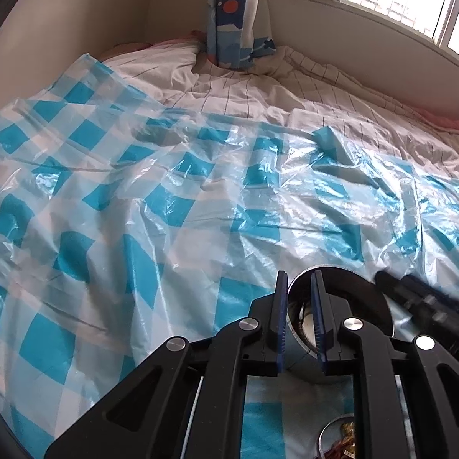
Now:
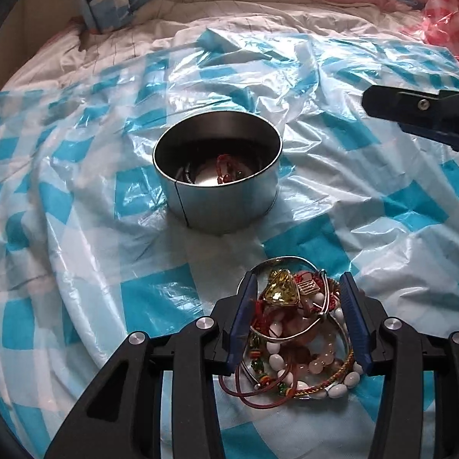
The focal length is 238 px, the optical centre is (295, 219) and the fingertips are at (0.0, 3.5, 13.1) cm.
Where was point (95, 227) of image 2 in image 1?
[187, 329]
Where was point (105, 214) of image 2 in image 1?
[201, 320]
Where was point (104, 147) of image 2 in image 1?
[207, 229]
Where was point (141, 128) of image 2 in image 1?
[252, 230]
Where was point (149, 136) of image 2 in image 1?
[261, 248]
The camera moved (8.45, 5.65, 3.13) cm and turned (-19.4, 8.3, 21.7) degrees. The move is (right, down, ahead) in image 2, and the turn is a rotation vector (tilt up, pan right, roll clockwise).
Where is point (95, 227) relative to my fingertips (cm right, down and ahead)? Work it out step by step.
Match in image 1: (187, 329)
Lens distortion: too large to triangulate
Depth by eye ≈ 14.7 cm
Right of the camera ≈ -16.9 cm
Down from the camera ≈ 0.7 cm
Offset = (right, down, depth) - fingertips = (-16.9, 0.7, 14.7) - (0.0, 3.5, 13.1) = (-16.9, -2.8, 1.6) cm
If I closed now, would that point be between the fingertips? no
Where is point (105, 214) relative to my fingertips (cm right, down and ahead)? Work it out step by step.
Match in image 1: (201, 320)
Lens distortion: too large to triangulate
Depth by eye ≈ 15.5 cm
Right of the camera ≈ -16.3 cm
Down from the camera ≈ -0.4 cm
Offset = (right, down, depth) - fingertips = (-16.3, -0.4, 15.5) - (0.0, 3.5, 13.1) = (-16.3, -3.9, 2.4) cm
If I closed now, would that point be between the fingertips? no
